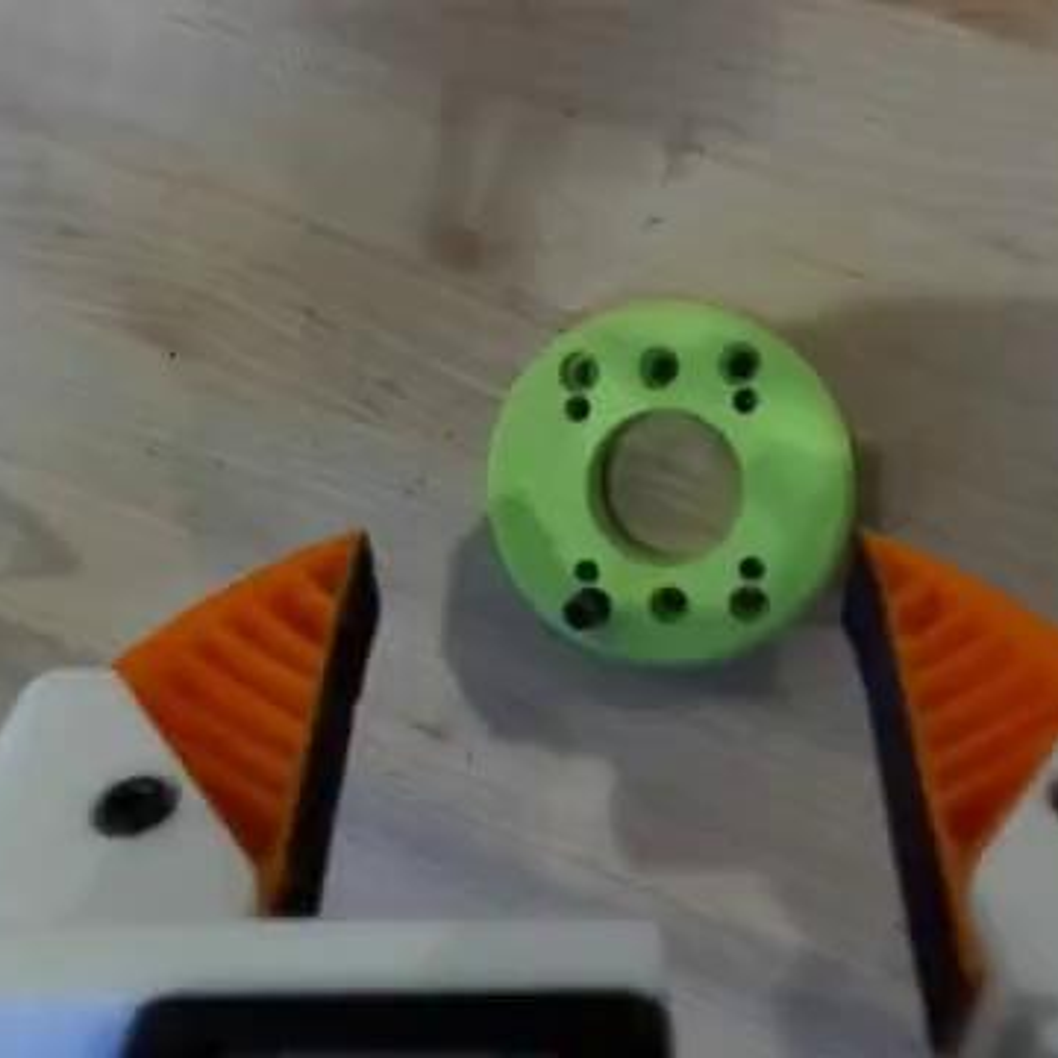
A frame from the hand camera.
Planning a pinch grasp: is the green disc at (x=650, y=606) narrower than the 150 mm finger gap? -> yep
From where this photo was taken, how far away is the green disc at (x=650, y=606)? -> 26.1 cm
